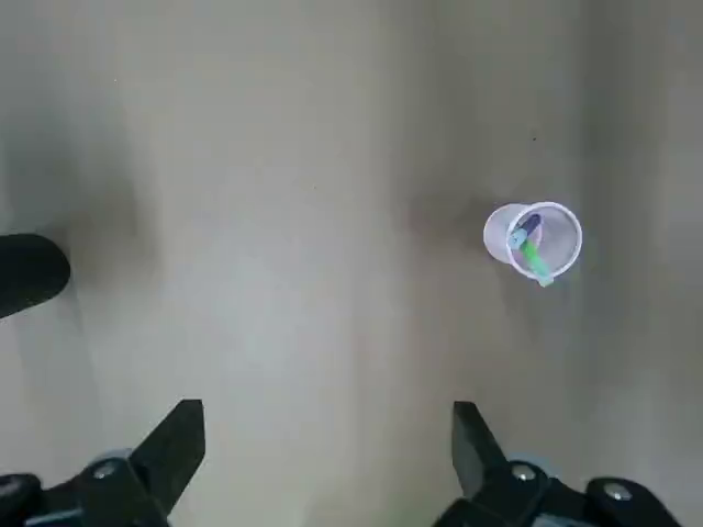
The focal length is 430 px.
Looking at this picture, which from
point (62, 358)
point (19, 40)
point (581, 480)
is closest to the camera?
point (19, 40)

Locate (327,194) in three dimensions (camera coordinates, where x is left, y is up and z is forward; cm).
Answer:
(3.4, 10.0, 57.3)

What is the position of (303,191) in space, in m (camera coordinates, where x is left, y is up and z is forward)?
(0.066, 0.104, 0.571)

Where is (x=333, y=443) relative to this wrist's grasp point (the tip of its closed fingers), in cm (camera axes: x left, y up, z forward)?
(2.2, -20.9, 47.9)

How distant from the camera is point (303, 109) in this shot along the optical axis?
1.813 feet

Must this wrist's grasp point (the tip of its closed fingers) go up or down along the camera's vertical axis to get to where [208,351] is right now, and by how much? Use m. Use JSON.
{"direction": "down", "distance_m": 0.067}

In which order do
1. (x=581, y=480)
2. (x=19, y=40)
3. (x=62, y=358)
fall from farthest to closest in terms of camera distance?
(x=581, y=480) > (x=62, y=358) > (x=19, y=40)

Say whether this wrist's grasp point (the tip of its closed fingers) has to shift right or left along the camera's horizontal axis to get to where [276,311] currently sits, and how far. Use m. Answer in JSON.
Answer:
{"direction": "left", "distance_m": 0.100}

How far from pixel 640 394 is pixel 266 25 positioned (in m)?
0.742

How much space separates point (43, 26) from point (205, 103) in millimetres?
215

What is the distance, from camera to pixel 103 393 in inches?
24.16

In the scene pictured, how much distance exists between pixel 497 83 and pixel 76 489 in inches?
23.57

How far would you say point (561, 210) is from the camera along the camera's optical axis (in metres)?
0.492

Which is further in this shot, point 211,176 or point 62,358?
point 62,358

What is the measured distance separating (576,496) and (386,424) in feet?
1.854

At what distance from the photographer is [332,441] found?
635 millimetres

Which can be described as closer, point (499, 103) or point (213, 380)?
point (499, 103)

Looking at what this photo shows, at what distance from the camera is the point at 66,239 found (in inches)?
22.60

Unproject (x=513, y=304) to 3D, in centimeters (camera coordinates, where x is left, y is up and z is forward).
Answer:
(-22.8, -5.0, 60.7)

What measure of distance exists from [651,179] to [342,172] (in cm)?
42.5

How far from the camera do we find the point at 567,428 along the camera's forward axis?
2.104 feet

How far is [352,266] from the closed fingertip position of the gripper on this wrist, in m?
0.438

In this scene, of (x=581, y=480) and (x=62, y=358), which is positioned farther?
(x=581, y=480)

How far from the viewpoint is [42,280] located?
521 mm

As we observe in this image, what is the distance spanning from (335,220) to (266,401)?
282mm

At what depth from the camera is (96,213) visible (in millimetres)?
569

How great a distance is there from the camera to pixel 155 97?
54.5 cm
